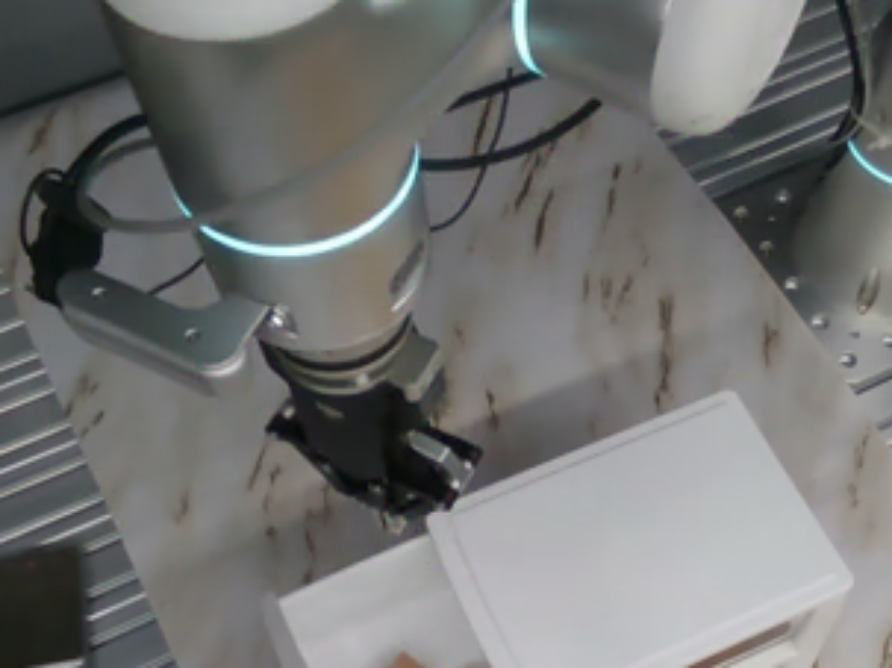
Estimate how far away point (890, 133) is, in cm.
104.5
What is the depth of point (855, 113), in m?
1.074
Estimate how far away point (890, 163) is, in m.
1.068
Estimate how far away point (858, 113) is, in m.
1.068
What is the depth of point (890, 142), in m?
1.052
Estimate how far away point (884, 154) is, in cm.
106.5
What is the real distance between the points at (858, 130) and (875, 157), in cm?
2.6
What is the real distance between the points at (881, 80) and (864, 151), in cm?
7.1
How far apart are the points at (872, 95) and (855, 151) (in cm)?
6.1
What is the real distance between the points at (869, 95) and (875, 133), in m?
0.031
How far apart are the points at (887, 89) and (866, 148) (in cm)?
6.4
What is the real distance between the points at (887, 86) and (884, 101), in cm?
1.3
